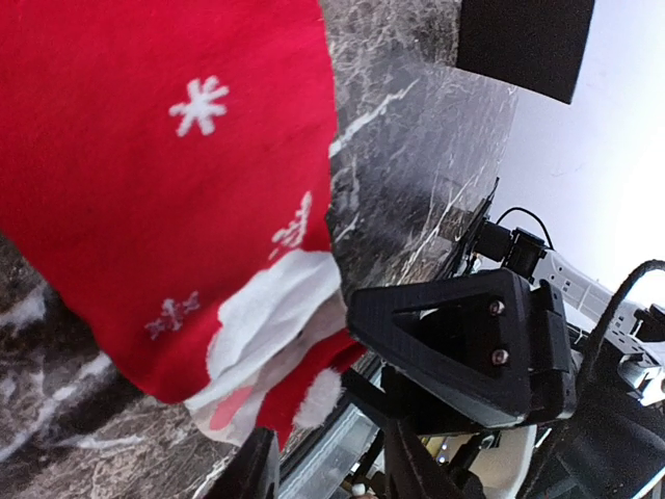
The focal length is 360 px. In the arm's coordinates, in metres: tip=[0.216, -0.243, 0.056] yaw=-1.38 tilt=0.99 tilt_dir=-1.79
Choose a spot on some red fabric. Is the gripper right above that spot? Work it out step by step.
Red fabric: pixel (135, 215)
Where the gripper would land: (235, 370)
Error right in the picture ≈ -0.006 m
Error up in the picture ≈ 0.064 m
Picture right, in the arm's axes = (cos(yaw), sin(yaw)) = (cos(-1.38), sin(-1.38)) = (0.190, -0.982)
Picture up, in the arm's axes = (-sin(yaw), cos(yaw)) = (0.982, 0.190)
Move = error right × picture right + error up × picture up = -0.006 × (0.190, -0.982) + 0.064 × (0.982, 0.190) = (0.062, 0.018) m
Goal = tip + move = (0.216, -0.243) + (0.062, 0.018) = (0.278, -0.225) m
Length of the move = √(0.062² + 0.018²) = 0.065 m
Lined up (within 0.02 m)? 0.065 ≥ 0.02, so no
